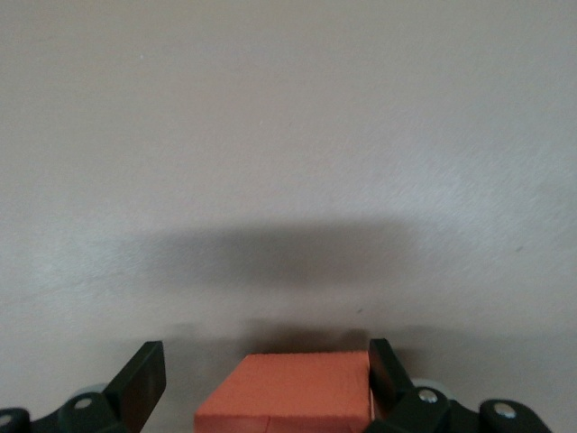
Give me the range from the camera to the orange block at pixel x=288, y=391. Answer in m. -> Roughly 0.128m.
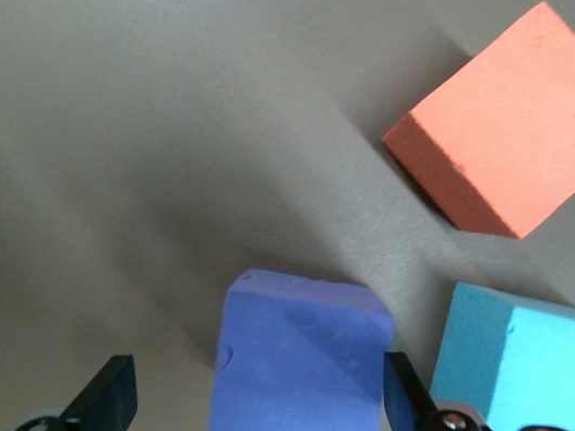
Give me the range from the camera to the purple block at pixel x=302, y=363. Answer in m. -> Roughly 0.147m.
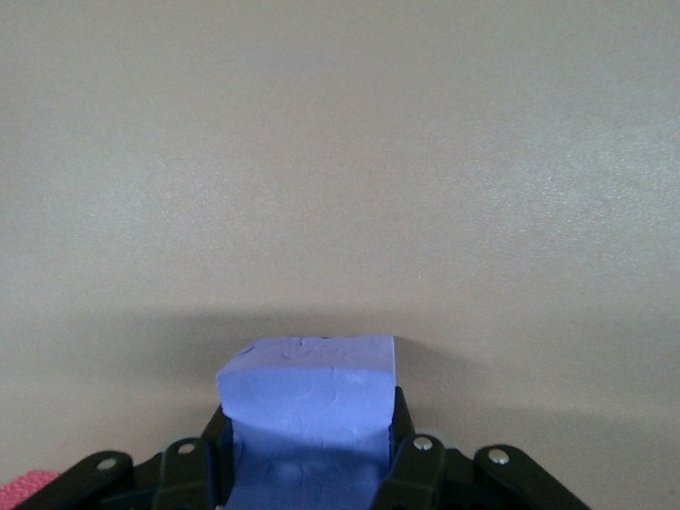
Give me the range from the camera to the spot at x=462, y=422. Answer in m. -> Roughly 0.174m.
